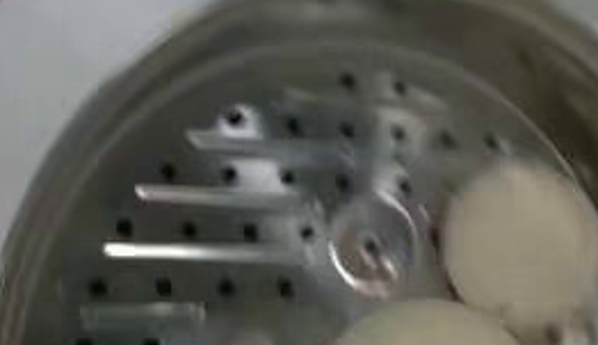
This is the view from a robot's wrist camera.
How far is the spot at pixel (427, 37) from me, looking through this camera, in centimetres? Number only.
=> 33.1
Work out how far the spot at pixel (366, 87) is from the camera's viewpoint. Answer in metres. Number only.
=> 0.350
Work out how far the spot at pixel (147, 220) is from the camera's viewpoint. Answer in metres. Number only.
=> 0.313
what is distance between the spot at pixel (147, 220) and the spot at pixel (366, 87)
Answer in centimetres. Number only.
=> 11.4
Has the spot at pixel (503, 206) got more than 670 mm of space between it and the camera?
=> nope
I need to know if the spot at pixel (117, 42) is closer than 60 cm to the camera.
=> yep
